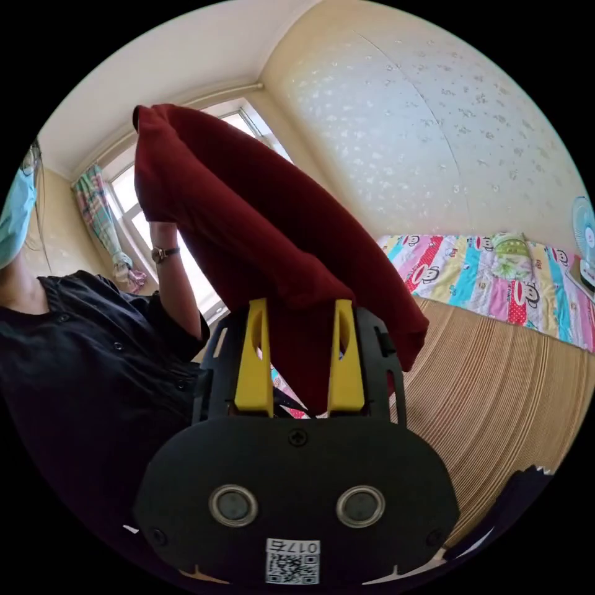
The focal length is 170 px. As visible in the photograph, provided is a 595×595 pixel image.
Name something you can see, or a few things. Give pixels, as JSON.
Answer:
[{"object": "striped mat", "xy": [508, 383]}]

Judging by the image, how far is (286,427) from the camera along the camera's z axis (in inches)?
1.84

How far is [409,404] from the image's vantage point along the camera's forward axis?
511mm

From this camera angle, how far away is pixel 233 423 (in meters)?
0.047
